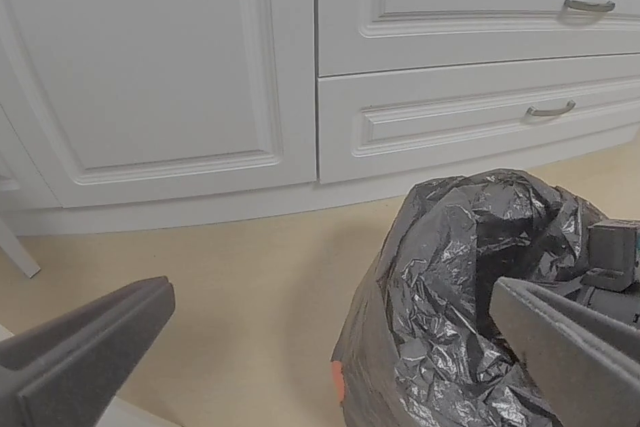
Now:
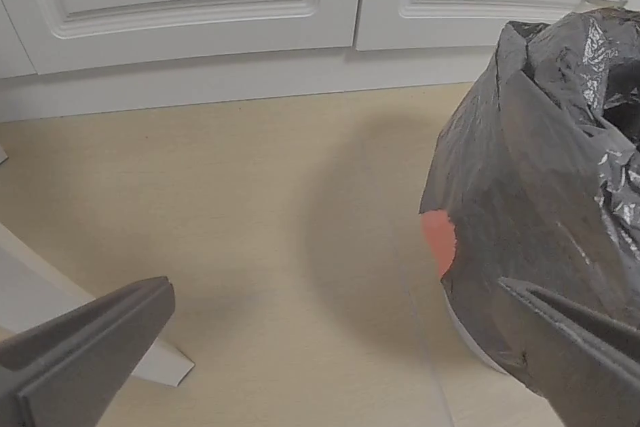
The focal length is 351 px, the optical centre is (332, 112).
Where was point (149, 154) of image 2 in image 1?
[157, 271]
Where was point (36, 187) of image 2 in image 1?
[66, 296]
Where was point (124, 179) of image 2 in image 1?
hidden
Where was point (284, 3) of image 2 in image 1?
[255, 156]
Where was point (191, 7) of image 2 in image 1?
[182, 163]
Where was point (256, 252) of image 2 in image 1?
[241, 354]
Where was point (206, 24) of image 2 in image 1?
[195, 174]
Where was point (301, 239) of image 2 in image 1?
[276, 344]
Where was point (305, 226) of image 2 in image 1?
[280, 333]
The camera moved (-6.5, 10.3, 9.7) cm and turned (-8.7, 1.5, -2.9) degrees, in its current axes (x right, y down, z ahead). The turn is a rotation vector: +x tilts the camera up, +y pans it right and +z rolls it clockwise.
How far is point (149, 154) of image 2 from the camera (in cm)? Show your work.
In image 1: (157, 271)
Lens distortion: too large to triangulate
Depth: about 39.9 cm
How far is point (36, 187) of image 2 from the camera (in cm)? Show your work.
In image 1: (66, 296)
Lens distortion: too large to triangulate
Depth: about 34.6 cm
